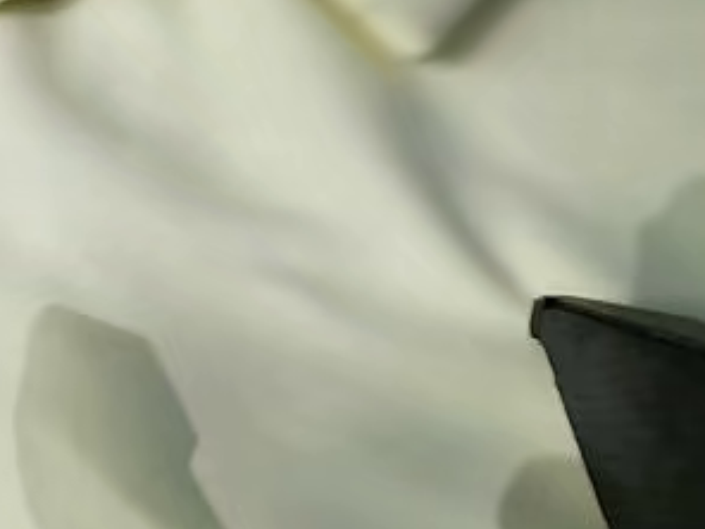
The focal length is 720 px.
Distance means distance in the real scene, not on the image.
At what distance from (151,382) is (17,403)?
2.8 centimetres

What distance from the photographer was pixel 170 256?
133 mm

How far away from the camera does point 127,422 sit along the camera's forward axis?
0.407 feet

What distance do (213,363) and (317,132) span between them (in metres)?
0.047

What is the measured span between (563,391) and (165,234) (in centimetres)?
7.6

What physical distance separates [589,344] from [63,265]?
9.7cm

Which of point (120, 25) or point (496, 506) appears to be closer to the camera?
point (496, 506)

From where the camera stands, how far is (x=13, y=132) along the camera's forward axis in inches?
5.86

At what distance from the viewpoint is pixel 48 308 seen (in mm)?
135

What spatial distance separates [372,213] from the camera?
0.128m

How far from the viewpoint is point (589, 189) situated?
0.418 ft

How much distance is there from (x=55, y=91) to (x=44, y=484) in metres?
0.083

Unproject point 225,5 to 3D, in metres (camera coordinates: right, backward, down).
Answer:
(-0.027, -0.151, -0.053)

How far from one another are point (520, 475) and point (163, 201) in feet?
0.262

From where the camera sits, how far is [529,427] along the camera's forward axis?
113 mm

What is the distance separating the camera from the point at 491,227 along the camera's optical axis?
12.7 centimetres

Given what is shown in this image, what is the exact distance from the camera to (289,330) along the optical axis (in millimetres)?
124

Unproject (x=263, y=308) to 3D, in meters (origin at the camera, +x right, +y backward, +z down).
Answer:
(-0.016, -0.126, 0.008)

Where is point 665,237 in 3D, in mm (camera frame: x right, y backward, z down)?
(48, -122, -4)
